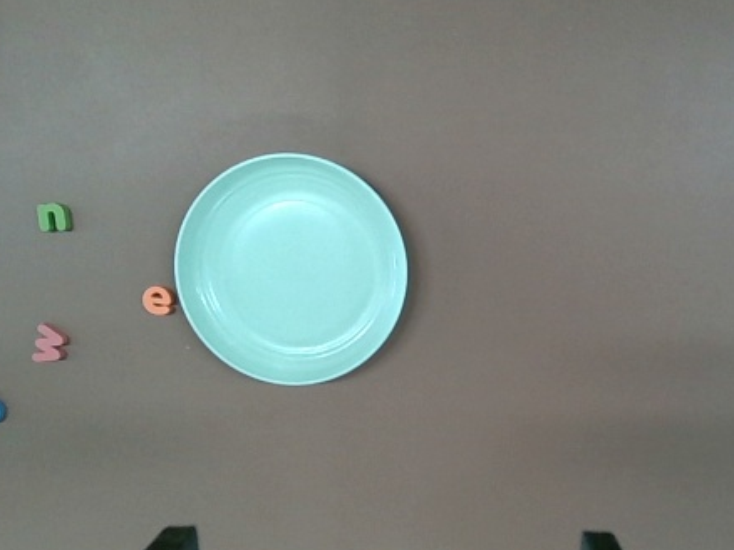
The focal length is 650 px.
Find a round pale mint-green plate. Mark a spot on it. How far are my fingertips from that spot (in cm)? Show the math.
Where the fingertips would meet: at (395, 545), depth ≈ 16.4 cm
Round pale mint-green plate: at (290, 264), depth ≈ 57.3 cm
Ahead = object depth - fingertip depth = 57.3 - 16.4 = 40.9 cm
Right of the fingertips ≈ -12.0 cm
Down from the fingertips ≈ -10.0 cm
Straight-line distance = √(ahead² + right² + down²) = √(40.9² + (-12.0)² + (-10.0)²) = 43.8 cm
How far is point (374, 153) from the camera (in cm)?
56.1
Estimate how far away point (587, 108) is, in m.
0.555
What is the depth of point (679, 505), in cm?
61.7
